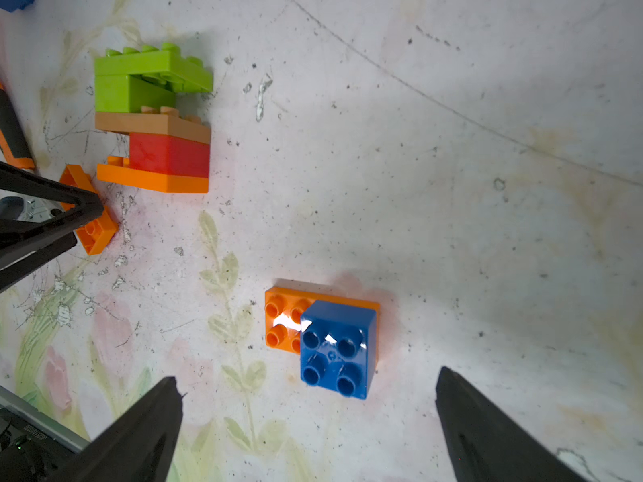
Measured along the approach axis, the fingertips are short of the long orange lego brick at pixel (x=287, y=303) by 0.056 meters.
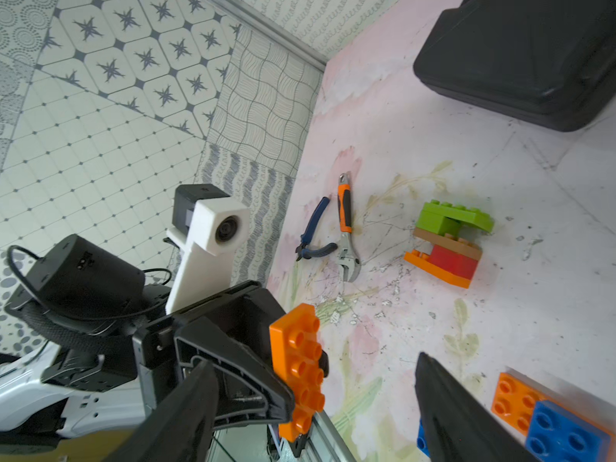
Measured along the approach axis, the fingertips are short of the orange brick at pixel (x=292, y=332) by 0.039 meters.
